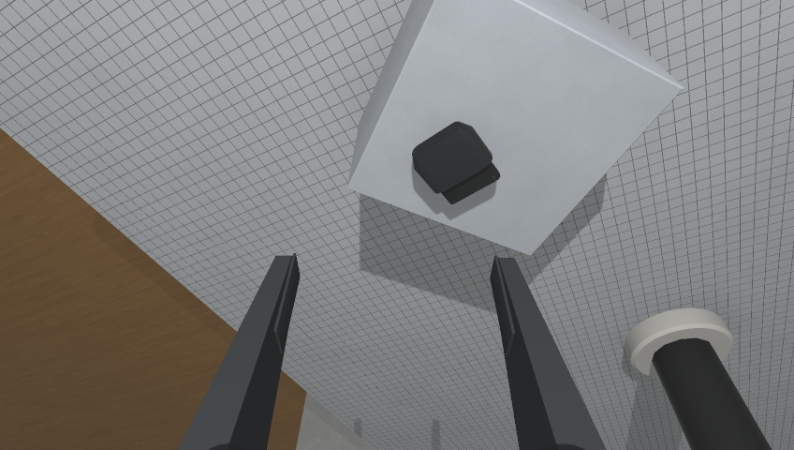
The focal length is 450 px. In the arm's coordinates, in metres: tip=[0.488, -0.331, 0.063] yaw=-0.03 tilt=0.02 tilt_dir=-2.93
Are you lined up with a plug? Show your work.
Plug: at (455, 162)
Where the gripper would land: (402, 84)
Gap right in the picture ≈ 0.026 m
Gap up in the picture ≈ -0.033 m
Picture right, in the arm's axes = (cos(yaw), sin(yaw)) = (cos(-0.03), sin(-0.03)) = (1.000, -0.030)
Picture up, in the arm's axes = (-sin(yaw), cos(yaw)) = (0.030, 1.000)
Move = gap right · picture right + gap up · picture up = 0.026 · (1.000, -0.030) + (-0.033) · (0.030, 1.000) = (0.025, -0.034) m
Target = tip + move = (0.488, -0.331) + (0.025, -0.034) = (0.513, -0.365) m
Length of the move = √(0.025² + (-0.034)²) = 0.042 m
Lined up (within 0.02 m)? 0.042 ≥ 0.02, so no
